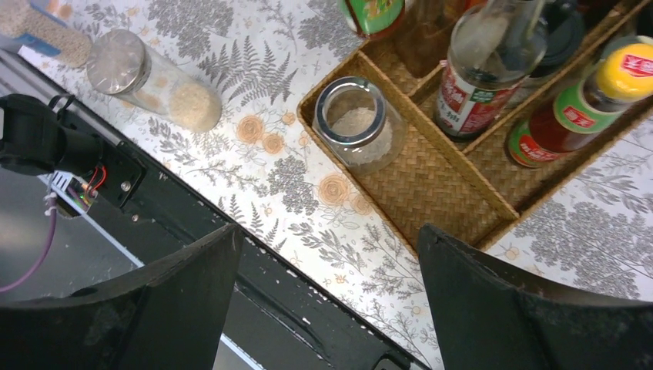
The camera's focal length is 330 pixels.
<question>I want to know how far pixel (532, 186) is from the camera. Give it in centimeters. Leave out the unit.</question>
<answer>37.2</answer>
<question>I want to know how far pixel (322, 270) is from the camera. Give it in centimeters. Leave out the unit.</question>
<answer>41.4</answer>
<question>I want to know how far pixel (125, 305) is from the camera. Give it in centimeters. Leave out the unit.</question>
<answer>6.7</answer>
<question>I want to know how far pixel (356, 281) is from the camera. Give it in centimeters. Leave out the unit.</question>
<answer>40.4</answer>
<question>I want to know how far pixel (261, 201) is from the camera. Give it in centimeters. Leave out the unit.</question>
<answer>44.3</answer>
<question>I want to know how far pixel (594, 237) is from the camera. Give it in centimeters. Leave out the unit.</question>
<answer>35.4</answer>
